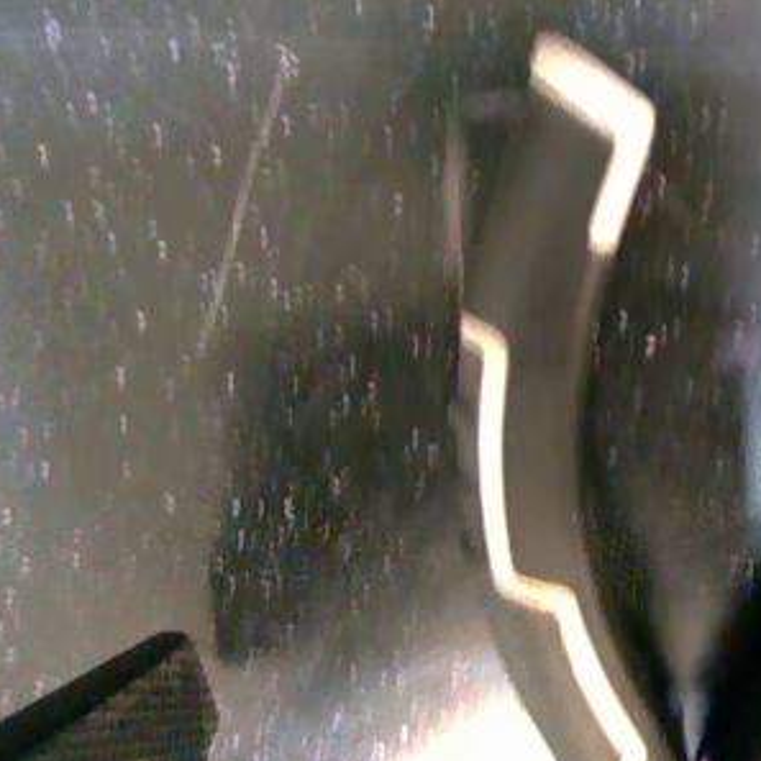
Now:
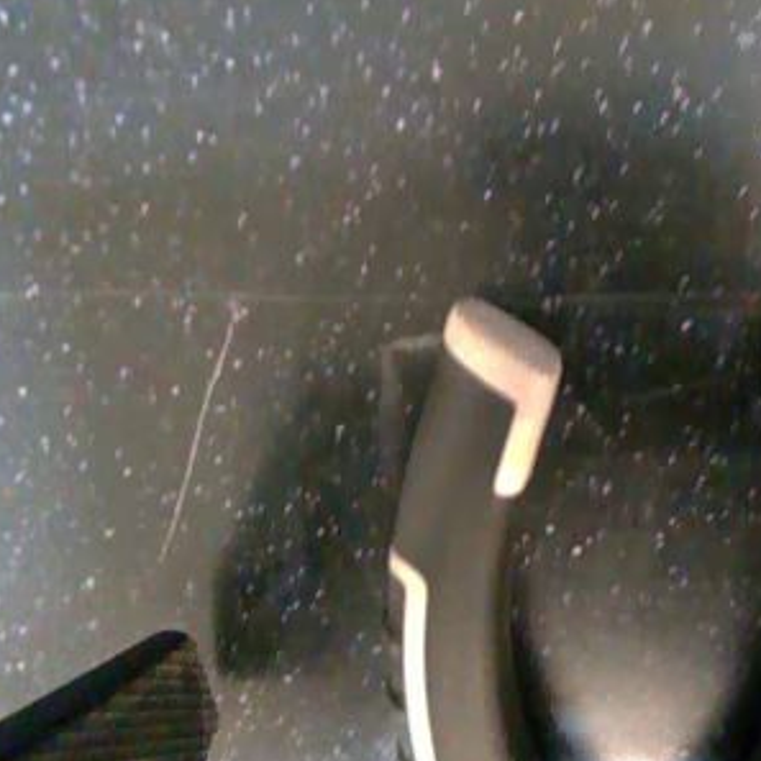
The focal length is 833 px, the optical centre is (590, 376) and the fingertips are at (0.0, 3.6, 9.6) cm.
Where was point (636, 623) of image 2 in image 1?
[709, 422]
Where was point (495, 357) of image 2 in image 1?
[589, 90]
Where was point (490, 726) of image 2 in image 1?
[570, 502]
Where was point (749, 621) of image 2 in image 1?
out of view
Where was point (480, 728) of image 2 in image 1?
[559, 502]
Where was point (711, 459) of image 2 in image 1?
out of view
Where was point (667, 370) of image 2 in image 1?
[756, 137]
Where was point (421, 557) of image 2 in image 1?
[503, 317]
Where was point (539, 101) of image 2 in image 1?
out of view
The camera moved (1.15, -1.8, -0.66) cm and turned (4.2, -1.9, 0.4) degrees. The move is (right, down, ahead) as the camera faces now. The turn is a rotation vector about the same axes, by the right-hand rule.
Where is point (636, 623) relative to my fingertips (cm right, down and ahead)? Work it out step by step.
Same point in image 1: (709, 422)
Lens distortion: small
With the camera's turn undone = (709, 422) rotated by (-4.2, 1.9, -0.4) degrees = (739, 483)
Shift in y = 483 - 623 = -140 px
Pixels from centre = 483 - 376 = 107 px
Depth = (focal length * move down - pixels from centre * move ahead) / shift = (833 * (-1.8) - 107 * (-0.66)) / (-140) = (-1499.4 - (-70.62)) / (-140) = -1428.78 / (-140) = 10.2 cm
Right of the camera = (x - centre x) * depth / focal length = (636 - 590) * 10.2 / 833 = 0.6 cm
Down from the camera = (y - centre y) * depth / focal length = (623 - 376) * 10.2 / 833 = 3.0 cm
Offset = (right, down, depth) - fingertips = (0.6, 3.0, 10.2) - (0.0, 3.6, 9.6) = (0.6, -0.6, 0.6) cm
Is that point where the fingertips would close? maybe
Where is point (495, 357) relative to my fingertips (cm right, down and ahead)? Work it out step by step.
Same point in image 1: (589, 90)
Lens distortion: small
With the camera's turn undone = (589, 90) rotated by (-4.2, 1.9, -0.4) degrees = (615, 157)
Shift in y = 157 - 357 = -200 px
Pixels from centre = 157 - 376 = -219 px
Depth = (focal length * move down - pixels from centre * move ahead) / shift = (833 * (-1.8) - (-219) * (-0.66)) / (-200) = (-1499.4 - 144.54) / (-200) = -1643.94 / (-200) = 8.2 cm
Right of the camera = (x - centre x) * depth / focal length = (495 - 590) * 8.2 / 833 = -0.9 cm
Down from the camera = (y - centre y) * depth / focal length = (357 - 376) * 8.2 / 833 = -0.2 cm
Offset = (right, down, depth) - fingertips = (-0.9, -0.2, 8.2) - (0.0, 3.6, 9.6) = (-0.9, -3.8, -1.4) cm
Is that point where the fingertips would close? no
